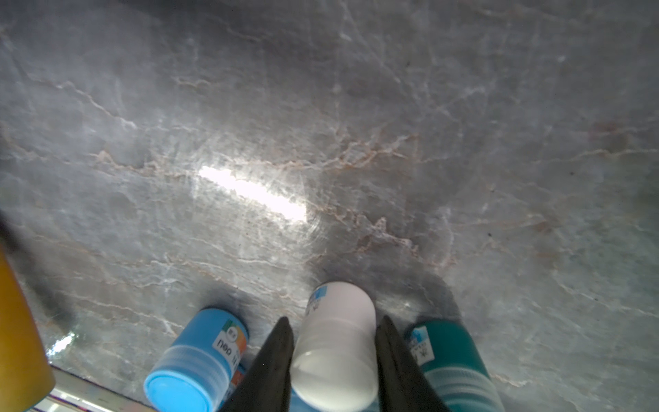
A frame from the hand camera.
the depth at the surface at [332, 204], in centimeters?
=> 9.6 centimeters
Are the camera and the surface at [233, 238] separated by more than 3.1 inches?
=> yes
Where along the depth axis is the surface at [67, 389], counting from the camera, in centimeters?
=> 17.5 centimeters
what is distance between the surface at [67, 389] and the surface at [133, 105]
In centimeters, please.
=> 22.3 centimeters
